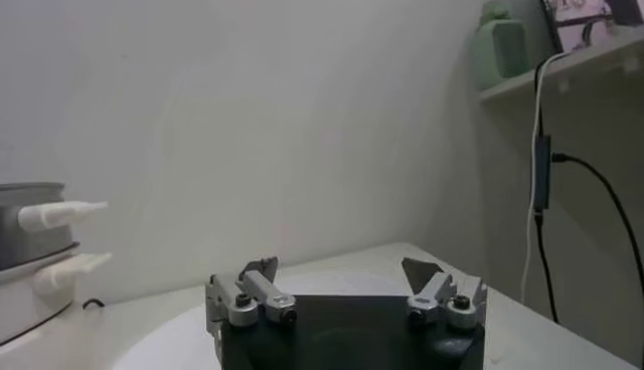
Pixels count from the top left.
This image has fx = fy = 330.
Of the surface at (530, 44) and the surface at (136, 348), which is a longer way from the camera?

The surface at (530, 44)

Give the 3D distance separating the surface at (626, 305) and the surface at (422, 184).

612 mm

What's the spatial distance between the surface at (136, 348) and the surface at (428, 141)?

644 mm

